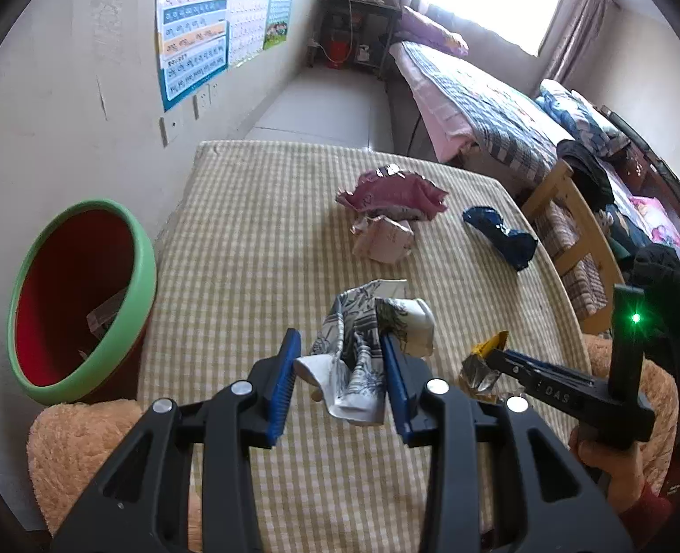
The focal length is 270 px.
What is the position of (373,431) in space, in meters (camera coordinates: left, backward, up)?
(-0.028, -0.205, -0.133)

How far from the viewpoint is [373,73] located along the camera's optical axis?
2.00 metres

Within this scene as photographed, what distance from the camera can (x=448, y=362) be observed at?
250 mm

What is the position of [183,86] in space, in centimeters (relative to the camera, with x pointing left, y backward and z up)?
(44.1, -52.7, 52.8)

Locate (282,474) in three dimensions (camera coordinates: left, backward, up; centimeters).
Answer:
(4.6, -17.1, -15.8)

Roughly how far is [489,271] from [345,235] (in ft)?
0.66

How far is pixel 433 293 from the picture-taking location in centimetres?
29.2

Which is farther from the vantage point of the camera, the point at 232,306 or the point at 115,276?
the point at 115,276

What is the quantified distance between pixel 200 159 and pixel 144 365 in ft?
0.97

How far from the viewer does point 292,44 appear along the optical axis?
4.253 ft

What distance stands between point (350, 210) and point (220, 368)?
9.21 inches

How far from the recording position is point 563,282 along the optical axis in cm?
46.7

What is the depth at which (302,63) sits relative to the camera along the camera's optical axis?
67.02 inches

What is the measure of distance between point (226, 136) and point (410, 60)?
1.05m

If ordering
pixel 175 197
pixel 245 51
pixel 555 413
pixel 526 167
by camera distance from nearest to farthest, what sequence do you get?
pixel 555 413 → pixel 526 167 → pixel 175 197 → pixel 245 51

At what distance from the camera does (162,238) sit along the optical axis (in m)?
0.68

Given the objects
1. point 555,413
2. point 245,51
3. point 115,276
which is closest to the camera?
point 555,413

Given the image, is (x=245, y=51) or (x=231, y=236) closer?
(x=231, y=236)

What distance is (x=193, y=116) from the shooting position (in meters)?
0.65

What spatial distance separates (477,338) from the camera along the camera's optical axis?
0.27 metres

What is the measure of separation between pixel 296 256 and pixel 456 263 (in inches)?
7.74

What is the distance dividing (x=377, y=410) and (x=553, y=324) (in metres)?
0.37
